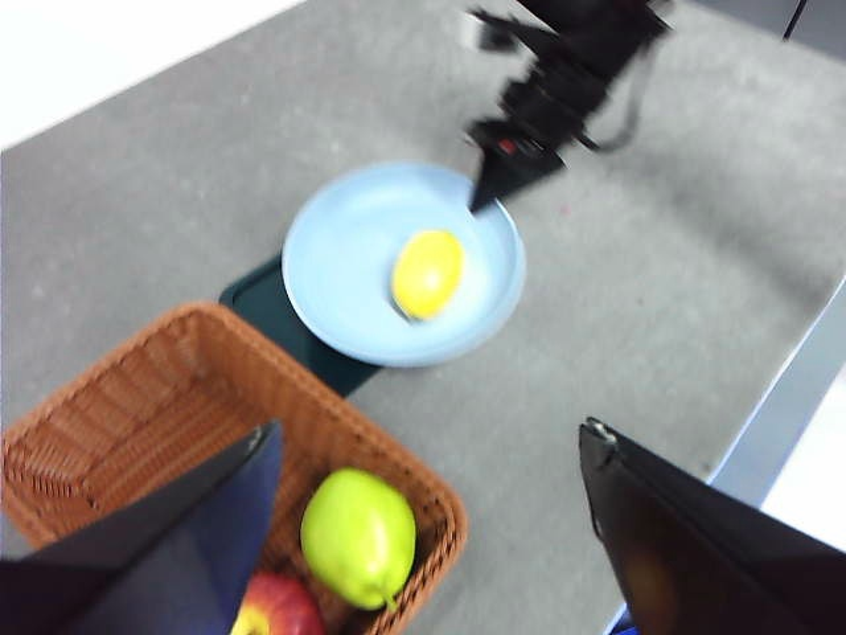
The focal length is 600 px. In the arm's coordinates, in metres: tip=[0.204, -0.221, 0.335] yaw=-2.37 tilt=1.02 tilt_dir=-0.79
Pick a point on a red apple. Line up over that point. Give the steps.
Red apple: pixel (278, 607)
Spot straight below the gripper: below the picture
Offset right in the picture ≈ -0.094 m
Offset up in the picture ≈ 0.021 m
Picture right, in the arm's axes = (cos(yaw), sin(yaw)) = (cos(-2.37), sin(-2.37)) = (-0.717, -0.697)
Picture up, in the arm's axes = (-sin(yaw), cos(yaw)) = (0.697, -0.717)
Move = offset right × picture right + offset up × picture up = -0.094 × (-0.717, -0.697) + 0.021 × (0.697, -0.717) = (0.082, 0.050) m
Goal = tip + move = (0.204, -0.221) + (0.082, 0.050) = (0.286, -0.171) m
Length of the move = √(0.082² + 0.050²) = 0.096 m
Lined up already (within 0.02 m)? 0.096 ≥ 0.02, so no
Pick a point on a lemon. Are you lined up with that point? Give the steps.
Lemon: pixel (430, 263)
Spot straight below the gripper: below the picture
Offset right in the picture ≈ -0.009 m
Offset up in the picture ≈ 0.306 m
Picture right, in the arm's axes = (cos(yaw), sin(yaw)) = (cos(-2.37), sin(-2.37)) = (-0.717, -0.697)
Picture up, in the arm's axes = (-sin(yaw), cos(yaw)) = (0.697, -0.717)
Move = offset right × picture right + offset up × picture up = -0.009 × (-0.717, -0.697) + 0.306 × (0.697, -0.717) = (0.220, -0.213) m
Goal = tip + move = (0.204, -0.221) + (0.220, -0.213) = (0.424, -0.434) m
Length of the move = √(0.220² + (-0.213)²) = 0.306 m
Lined up (within 0.02 m)? 0.306 ≥ 0.02, so no
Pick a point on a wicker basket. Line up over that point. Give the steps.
Wicker basket: pixel (183, 389)
Spot straight below the gripper: below the picture
Offset right in the picture ≈ -0.214 m
Offset up in the picture ≈ 0.201 m
Picture right, in the arm's axes = (cos(yaw), sin(yaw)) = (cos(-2.37), sin(-2.37)) = (-0.717, -0.697)
Picture up, in the arm's axes = (-sin(yaw), cos(yaw)) = (0.697, -0.717)
Move = offset right × picture right + offset up × picture up = -0.214 × (-0.717, -0.697) + 0.201 × (0.697, -0.717) = (0.294, 0.005) m
Goal = tip + move = (0.204, -0.221) + (0.294, 0.005) = (0.498, -0.216) m
Length of the move = √(0.294² + 0.005²) = 0.294 m
Lined up already (within 0.02 m)? 0.294 ≥ 0.02, so no
